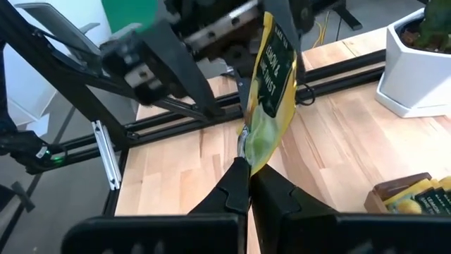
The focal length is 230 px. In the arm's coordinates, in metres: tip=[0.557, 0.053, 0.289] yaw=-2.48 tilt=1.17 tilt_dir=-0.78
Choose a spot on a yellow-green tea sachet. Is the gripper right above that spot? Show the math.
Yellow-green tea sachet: at (269, 85)
Where the gripper would land: (250, 166)
Gap right in the image ≈ 0.017 m
Gap up in the image ≈ 0.015 m
Image right, in the arm's axes = (cos(yaw), sin(yaw)) = (cos(-2.48), sin(-2.48)) = (-0.789, -0.614)
Image up, in the arm's axes = (-sin(yaw), cos(yaw)) = (0.614, -0.789)
Move = gap right × image right + gap up × image up = 0.017 × (-0.789, -0.614) + 0.015 × (0.614, -0.789) = (-0.004, -0.022) m
Target = tip + move = (0.557, 0.053) + (-0.004, -0.022) = (0.553, 0.031) m
Length of the move = √((-0.004)² + (-0.022)²) = 0.022 m
Lined up (within 0.02 m)? 0.022 ≥ 0.02, so no
